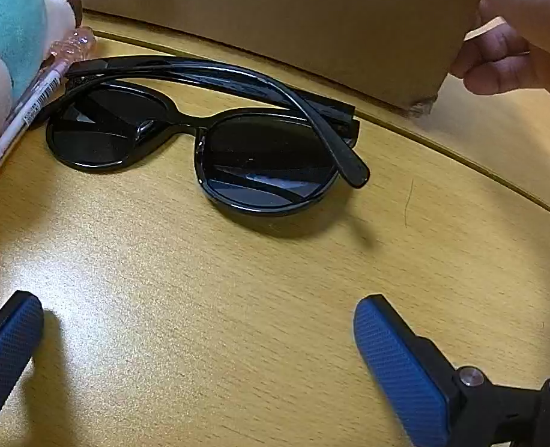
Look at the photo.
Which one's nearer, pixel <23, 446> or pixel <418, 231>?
Of pixel <23, 446> and pixel <418, 231>, the shallower in depth is pixel <23, 446>.

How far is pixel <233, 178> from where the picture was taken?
The depth of pixel <233, 178> is 13.5 cm.

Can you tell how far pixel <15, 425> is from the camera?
From where the picture was taken, pixel <15, 425> is about 8.3 cm away.

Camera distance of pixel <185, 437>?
From the lens, pixel <185, 437> is about 9.6 cm away.

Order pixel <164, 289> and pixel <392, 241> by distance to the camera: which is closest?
From the camera's viewpoint, the closer of pixel <164, 289> and pixel <392, 241> is pixel <164, 289>.

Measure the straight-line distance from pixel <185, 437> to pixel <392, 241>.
distance from pixel <185, 437> to pixel <392, 241> is roughly 10.4 cm

